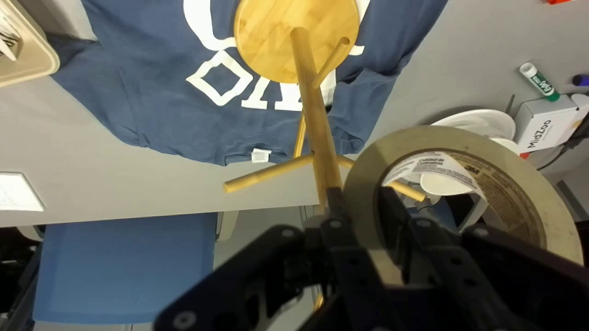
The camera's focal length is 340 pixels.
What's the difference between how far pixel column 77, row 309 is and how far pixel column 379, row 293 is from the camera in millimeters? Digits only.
747
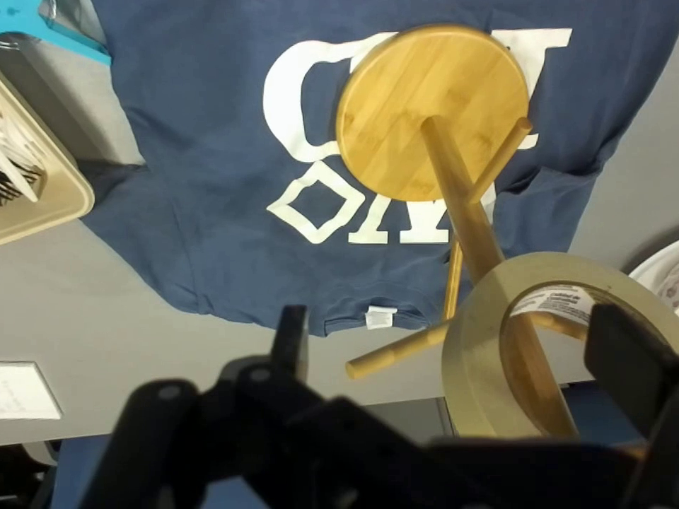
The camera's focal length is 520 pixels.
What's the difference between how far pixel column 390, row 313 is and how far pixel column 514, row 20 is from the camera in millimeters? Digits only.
210
